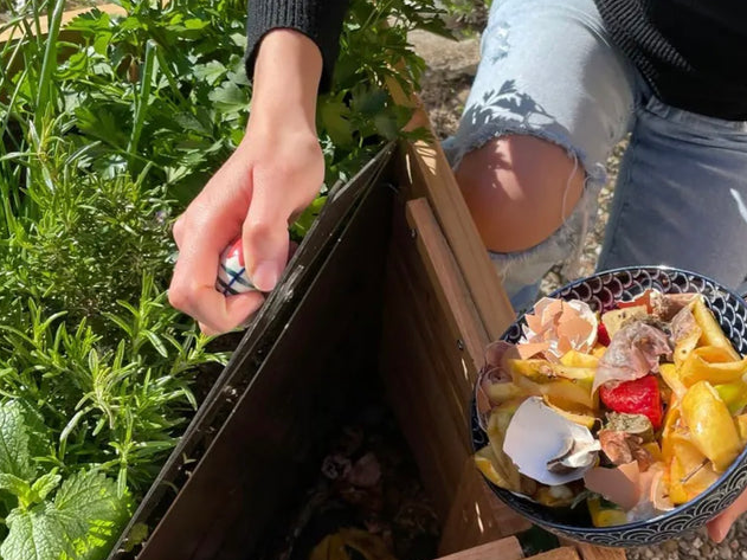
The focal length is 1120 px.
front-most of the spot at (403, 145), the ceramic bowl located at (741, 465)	the ceramic bowl located at (741, 465)
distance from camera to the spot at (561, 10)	93 cm
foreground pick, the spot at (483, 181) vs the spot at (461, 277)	the spot at (461, 277)
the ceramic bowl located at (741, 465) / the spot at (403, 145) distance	31 cm
